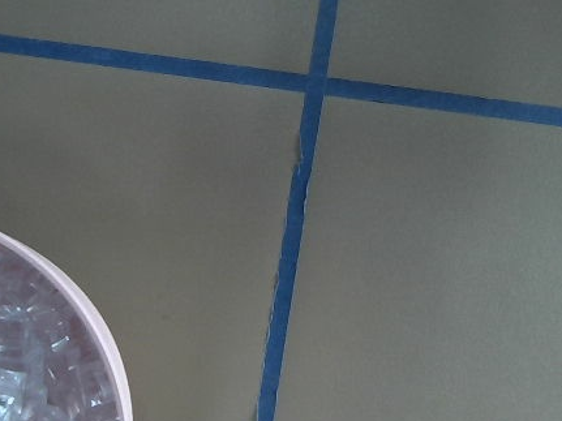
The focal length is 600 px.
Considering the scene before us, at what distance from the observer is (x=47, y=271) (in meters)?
0.233

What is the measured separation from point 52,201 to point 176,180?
0.234 ft

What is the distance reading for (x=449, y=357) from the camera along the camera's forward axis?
0.332m

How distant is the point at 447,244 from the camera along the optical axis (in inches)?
13.13

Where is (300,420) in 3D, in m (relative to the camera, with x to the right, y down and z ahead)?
(0.011, 0.115, 0.330)

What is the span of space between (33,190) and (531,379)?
293mm

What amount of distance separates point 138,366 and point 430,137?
204 millimetres

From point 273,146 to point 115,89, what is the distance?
0.094 metres

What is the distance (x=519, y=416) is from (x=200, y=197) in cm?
21.0

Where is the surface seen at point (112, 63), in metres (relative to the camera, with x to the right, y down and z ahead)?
(-0.095, -0.083, 0.336)

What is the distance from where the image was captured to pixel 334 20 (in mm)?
337

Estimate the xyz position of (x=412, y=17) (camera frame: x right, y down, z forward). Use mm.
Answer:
(71, -105, 338)

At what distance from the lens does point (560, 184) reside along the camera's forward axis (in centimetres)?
33.5

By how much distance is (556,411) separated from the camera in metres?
0.331

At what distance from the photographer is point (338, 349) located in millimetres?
331

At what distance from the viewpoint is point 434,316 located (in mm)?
332

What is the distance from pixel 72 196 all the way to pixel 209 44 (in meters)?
0.114

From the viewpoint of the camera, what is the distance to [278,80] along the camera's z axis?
1.102 feet
